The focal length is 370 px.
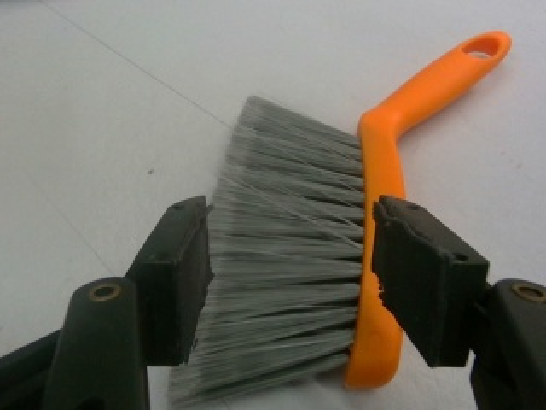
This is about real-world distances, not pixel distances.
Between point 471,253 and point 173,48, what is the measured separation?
0.232 m

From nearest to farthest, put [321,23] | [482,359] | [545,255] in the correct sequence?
1. [482,359]
2. [545,255]
3. [321,23]

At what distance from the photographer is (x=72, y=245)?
0.164 metres

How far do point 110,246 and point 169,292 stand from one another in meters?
0.108

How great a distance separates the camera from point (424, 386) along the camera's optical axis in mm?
130

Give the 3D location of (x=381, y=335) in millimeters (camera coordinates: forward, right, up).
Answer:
(130, 37, -45)

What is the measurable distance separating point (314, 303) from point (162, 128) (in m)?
0.128

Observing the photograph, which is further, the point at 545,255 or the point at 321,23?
the point at 321,23

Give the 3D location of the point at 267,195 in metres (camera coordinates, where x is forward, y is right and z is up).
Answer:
(0.173, -0.003, 0.004)

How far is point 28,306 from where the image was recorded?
14.9 cm

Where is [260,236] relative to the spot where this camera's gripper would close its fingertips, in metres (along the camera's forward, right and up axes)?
(0.049, -0.010, -0.007)

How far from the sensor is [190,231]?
0.082 m

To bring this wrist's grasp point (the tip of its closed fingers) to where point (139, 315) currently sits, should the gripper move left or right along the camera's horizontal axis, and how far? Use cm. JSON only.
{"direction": "left", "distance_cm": 2.7}

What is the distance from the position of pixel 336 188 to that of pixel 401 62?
4.17 inches

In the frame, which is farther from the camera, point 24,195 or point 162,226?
point 24,195

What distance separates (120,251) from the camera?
0.530 ft

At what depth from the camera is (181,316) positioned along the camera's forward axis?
7.1cm

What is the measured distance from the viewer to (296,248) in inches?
6.18

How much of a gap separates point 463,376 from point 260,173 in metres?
0.116

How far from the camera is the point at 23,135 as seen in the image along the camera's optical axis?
0.204 metres

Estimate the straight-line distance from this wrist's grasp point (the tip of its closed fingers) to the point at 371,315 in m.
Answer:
0.047

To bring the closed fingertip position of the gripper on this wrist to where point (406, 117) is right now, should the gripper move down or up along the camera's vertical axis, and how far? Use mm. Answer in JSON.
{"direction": "up", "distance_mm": 51}

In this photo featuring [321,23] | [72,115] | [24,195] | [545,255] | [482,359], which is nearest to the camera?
[482,359]

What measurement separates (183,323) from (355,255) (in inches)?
3.70

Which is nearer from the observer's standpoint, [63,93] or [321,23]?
[63,93]

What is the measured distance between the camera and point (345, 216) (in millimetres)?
164

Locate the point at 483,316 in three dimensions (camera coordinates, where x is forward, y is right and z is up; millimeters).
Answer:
(67, 37, -20)
